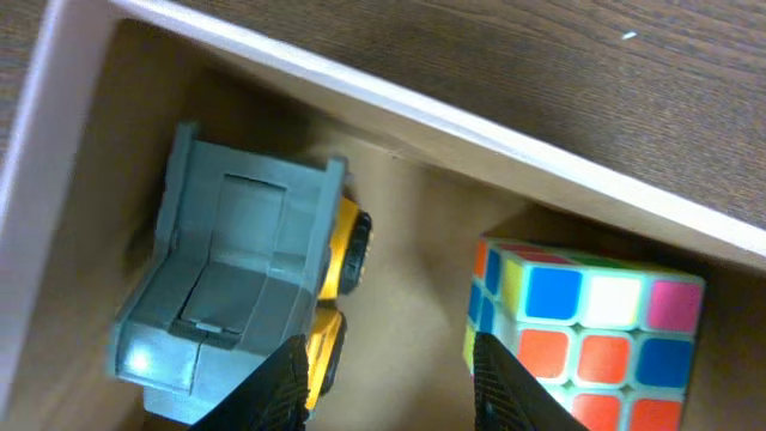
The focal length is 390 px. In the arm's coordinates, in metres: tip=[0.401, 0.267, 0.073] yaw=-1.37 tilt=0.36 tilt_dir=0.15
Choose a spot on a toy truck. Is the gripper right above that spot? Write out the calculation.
Toy truck: pixel (228, 287)
Going straight down, the gripper lands at: (377, 279)
Gap right in the image ≈ -0.047 m
Gap up in the image ≈ 0.011 m, ignoring height (the point only appears below the landing spot because of the viewpoint)
Image right, in the arm's axes = (cos(yaw), sin(yaw)) = (cos(-1.37), sin(-1.37)) = (0.199, -0.980)
Image up, in the arm's axes = (-sin(yaw), cos(yaw)) = (0.980, 0.199)
Move = gap right · image right + gap up · image up = -0.047 · (0.199, -0.980) + 0.011 · (0.980, 0.199) = (0.001, 0.048) m
Goal = tip + move = (0.401, 0.267) + (0.001, 0.048) = (0.402, 0.315) m
Distance to move = √(0.001² + 0.048²) = 0.048 m
Lined up (within 0.02 m)? 0.048 ≥ 0.02, so no
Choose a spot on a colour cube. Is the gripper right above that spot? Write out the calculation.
Colour cube: pixel (587, 323)
Going straight down, the gripper lands at: (377, 279)
Gap right in the image ≈ 0.065 m
Gap up in the image ≈ -0.001 m
Image right, in the arm's axes = (cos(yaw), sin(yaw)) = (cos(-1.37), sin(-1.37)) = (0.199, -0.980)
Image up, in the arm's axes = (-sin(yaw), cos(yaw)) = (0.980, 0.199)
Move = gap right · image right + gap up · image up = 0.065 · (0.199, -0.980) + (-0.001) · (0.980, 0.199) = (0.012, -0.064) m
Goal = tip + move = (0.401, 0.267) + (0.012, -0.064) = (0.413, 0.203) m
Distance to move = √(0.012² + (-0.064)²) = 0.065 m
Lined up (within 0.02 m)? 0.065 ≥ 0.02, so no
